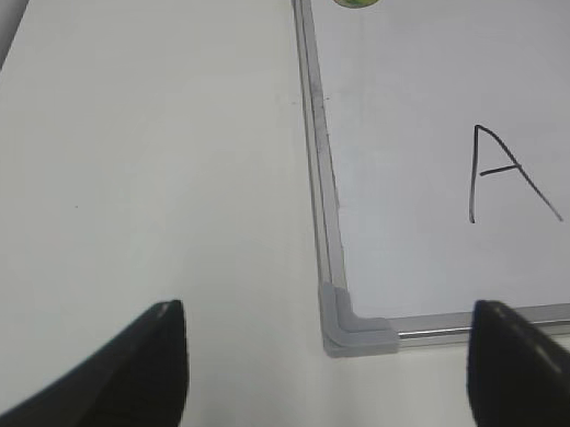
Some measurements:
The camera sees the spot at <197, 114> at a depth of 0.497 m.
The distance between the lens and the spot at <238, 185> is 0.441 m.
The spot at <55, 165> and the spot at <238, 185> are 0.164 m apart.
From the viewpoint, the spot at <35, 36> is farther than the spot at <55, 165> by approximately 0.120 m.
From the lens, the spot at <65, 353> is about 0.370 m away.
